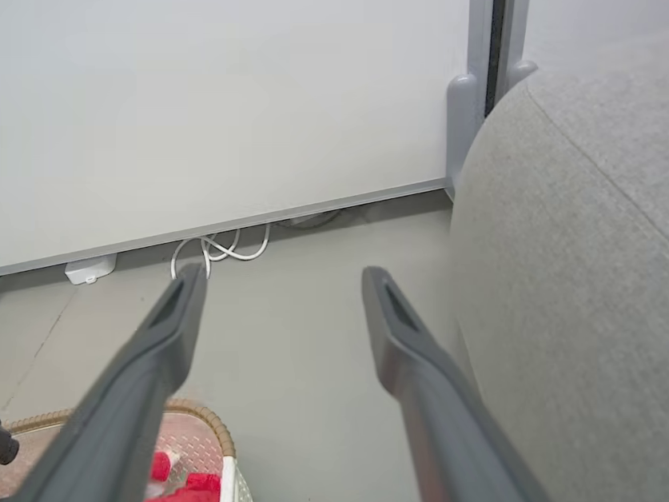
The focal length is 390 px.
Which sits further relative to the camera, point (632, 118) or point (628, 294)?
point (632, 118)

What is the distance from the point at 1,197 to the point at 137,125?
0.29 m

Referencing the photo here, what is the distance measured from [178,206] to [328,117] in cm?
28.7

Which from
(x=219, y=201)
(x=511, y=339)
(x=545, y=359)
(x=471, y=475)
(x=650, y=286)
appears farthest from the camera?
(x=219, y=201)

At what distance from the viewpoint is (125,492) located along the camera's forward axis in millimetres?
55

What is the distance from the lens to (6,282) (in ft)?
2.48

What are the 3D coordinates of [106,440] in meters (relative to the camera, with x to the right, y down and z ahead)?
(-0.036, 0.030, 0.056)

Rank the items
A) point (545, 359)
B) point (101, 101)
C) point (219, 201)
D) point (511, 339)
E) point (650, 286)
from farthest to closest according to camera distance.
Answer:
1. point (219, 201)
2. point (101, 101)
3. point (511, 339)
4. point (545, 359)
5. point (650, 286)

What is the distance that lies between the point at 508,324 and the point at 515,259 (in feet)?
0.14

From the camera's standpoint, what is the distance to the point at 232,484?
0.27m

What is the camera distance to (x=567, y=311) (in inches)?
7.74

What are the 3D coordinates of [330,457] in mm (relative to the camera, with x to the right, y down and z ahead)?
(-5, 233, 434)

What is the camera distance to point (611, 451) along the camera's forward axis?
0.16m

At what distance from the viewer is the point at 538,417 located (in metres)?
0.22

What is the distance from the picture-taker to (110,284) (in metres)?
0.70

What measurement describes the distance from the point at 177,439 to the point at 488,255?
32.8cm

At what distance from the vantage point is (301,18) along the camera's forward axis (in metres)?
0.48

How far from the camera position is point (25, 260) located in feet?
2.19

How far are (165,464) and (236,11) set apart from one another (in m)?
0.52

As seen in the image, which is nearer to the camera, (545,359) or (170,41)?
(545,359)

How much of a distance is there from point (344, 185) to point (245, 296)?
0.799 ft

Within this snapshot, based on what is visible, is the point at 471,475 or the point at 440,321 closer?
the point at 471,475

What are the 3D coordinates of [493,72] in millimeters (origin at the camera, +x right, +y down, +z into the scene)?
(217, -247, 565)
